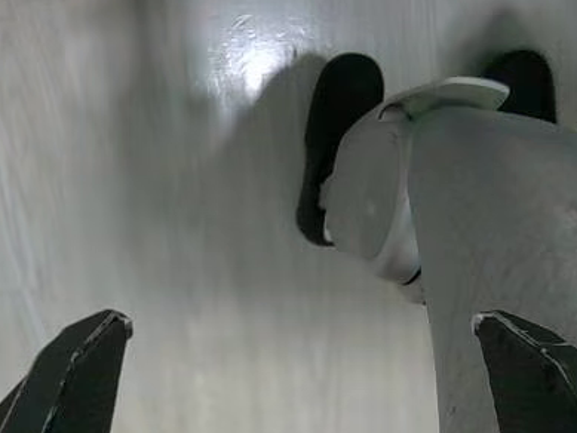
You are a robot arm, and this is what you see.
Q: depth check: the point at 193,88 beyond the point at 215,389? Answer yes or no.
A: No
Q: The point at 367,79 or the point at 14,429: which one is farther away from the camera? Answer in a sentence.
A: I'd go with the point at 367,79.
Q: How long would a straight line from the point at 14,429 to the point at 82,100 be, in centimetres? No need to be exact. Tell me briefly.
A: 54 cm
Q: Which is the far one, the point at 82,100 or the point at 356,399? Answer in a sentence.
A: The more distant is the point at 356,399.
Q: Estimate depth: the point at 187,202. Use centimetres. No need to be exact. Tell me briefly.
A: Roughly 60 cm from the viewpoint.
